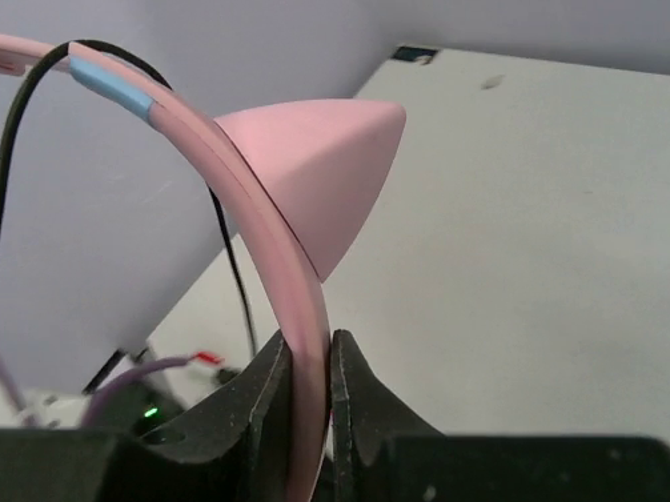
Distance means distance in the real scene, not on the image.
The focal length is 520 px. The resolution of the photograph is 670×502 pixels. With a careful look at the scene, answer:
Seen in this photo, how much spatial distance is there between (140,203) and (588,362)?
27.34 inches

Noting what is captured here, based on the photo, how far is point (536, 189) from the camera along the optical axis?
1.981ft

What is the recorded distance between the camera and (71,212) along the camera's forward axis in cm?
80.2

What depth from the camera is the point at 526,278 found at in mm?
543

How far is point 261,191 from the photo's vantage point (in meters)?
0.127

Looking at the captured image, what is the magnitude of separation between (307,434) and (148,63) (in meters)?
0.781

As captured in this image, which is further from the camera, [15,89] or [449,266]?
[15,89]

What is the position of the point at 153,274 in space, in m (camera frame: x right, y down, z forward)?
(-0.316, 0.042, 0.910)

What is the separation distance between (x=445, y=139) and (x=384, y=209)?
13.3cm

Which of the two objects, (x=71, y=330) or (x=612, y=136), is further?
(x=71, y=330)

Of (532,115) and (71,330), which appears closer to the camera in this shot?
(532,115)

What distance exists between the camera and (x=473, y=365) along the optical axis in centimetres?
52.3

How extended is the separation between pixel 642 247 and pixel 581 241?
57 millimetres

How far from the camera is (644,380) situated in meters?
0.424

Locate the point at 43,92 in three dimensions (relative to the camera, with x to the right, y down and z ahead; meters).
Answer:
(-0.402, -0.218, 0.728)

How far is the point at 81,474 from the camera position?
0.106 feet

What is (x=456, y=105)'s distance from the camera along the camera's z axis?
30.53 inches

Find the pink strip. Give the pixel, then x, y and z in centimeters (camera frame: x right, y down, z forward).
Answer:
(308, 370), at (-0.7, 3.0, 12.8)

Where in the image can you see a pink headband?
(260, 264)
